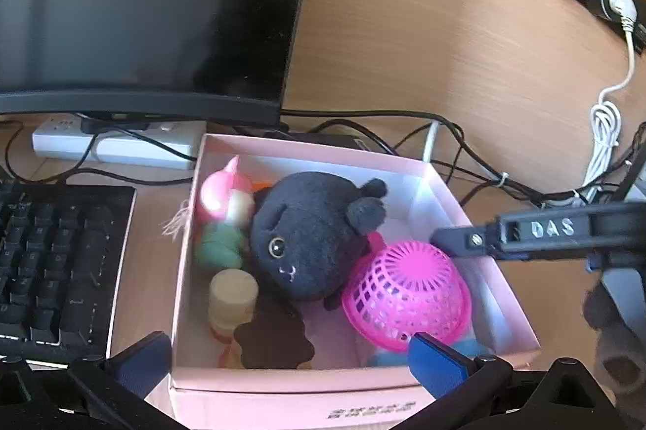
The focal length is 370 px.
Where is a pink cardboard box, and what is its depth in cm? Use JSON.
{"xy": [338, 393], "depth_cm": 15.4}
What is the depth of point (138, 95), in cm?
22.9
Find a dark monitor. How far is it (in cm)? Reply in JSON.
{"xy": [159, 18], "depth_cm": 20.0}
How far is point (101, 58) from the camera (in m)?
0.210
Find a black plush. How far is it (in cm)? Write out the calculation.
Position in the image: (313, 221)
Edges: (308, 301), (324, 173)
Size in pixels = sqrt((324 - 308)**2 + (301 - 173)**2) = 129 px
True size ~ 7.2 cm
Depth = focal length * true size / size in pixels = 370 * 7.2 / 129 = 20.7 cm
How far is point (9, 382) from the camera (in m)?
0.072
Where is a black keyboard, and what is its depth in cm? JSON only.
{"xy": [3, 268], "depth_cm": 17.8}
